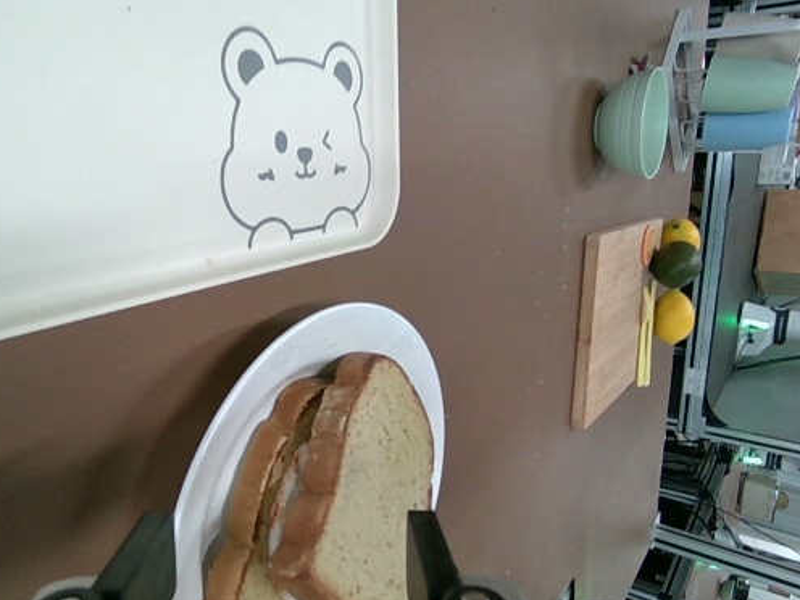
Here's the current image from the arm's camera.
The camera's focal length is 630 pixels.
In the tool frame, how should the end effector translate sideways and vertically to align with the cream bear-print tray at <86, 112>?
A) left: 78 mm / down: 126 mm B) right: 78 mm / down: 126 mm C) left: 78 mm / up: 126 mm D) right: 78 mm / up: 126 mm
C)
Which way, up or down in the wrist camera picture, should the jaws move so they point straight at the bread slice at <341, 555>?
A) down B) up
A)
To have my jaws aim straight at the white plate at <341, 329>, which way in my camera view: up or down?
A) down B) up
B)
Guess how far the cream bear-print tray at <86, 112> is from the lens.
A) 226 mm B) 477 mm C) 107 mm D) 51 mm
A)
